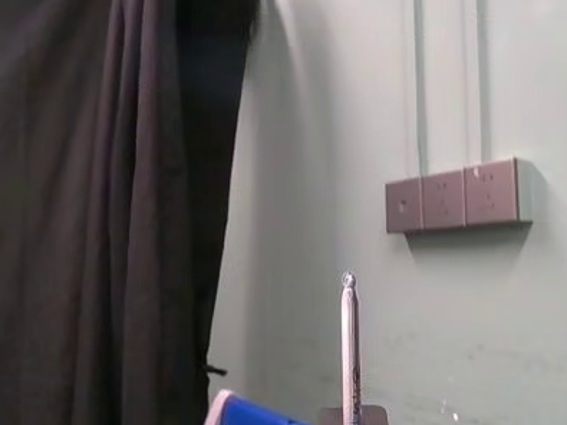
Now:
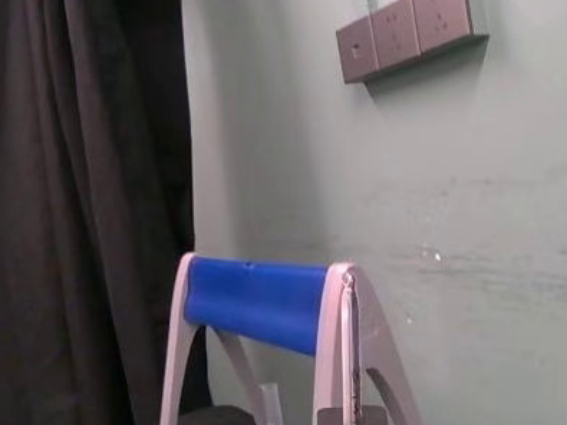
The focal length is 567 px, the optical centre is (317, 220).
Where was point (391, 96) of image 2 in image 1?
[429, 253]
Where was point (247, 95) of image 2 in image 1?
[285, 216]
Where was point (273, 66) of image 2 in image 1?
[316, 196]
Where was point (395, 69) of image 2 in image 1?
[438, 231]
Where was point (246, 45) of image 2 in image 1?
[292, 170]
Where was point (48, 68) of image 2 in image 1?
[108, 167]
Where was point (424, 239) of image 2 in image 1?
[444, 396]
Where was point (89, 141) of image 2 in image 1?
[135, 245]
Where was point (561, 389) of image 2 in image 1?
out of view
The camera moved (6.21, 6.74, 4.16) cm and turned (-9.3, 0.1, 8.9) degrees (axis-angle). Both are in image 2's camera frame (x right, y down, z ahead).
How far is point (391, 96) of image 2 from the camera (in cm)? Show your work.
Match in image 1: (429, 253)
Lens distortion: small
Without the rotation = (429, 253) rotated by (9.3, -0.1, -8.9) degrees = (425, 143)
Shift in y = 143 − 96 = 47 px
Pixels from centre = 143 − 220 = -77 px
Depth = (focal length × move down − pixels from centre × move ahead) ÷ shift = (567 × 6.74 − (-77) × 4.16) ÷ 47 = (3821.58 − (-320.32)) ÷ 47 = 4141.9 ÷ 47 = 88.1 cm
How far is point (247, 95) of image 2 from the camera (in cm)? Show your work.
Match in image 1: (285, 216)
Lens distortion: small
Without the rotation = (285, 216) rotated by (9.3, -0.1, -8.9) degrees = (276, 129)
Shift in y = 129 − 95 = 34 px
Pixels from centre = 129 − 220 = -91 px
Depth = (focal length × move down − pixels from centre × move ahead) ÷ shift = (567 × 6.74 − (-91) × 4.16) ÷ 34 = (3821.58 − (-378.56)) ÷ 34 = 4200.14 ÷ 34 = 123.5 cm
